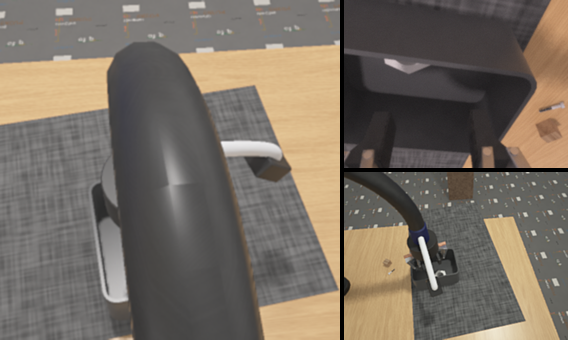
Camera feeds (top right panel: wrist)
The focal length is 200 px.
the bolt located at (553, 107) depth (from camera)	9.8 in
the cube located at (549, 131) distance from the point at (409, 126)	7.1 in
depth to the point at (549, 47)	7.6 in
range to the cube located at (549, 131)	10.4 in
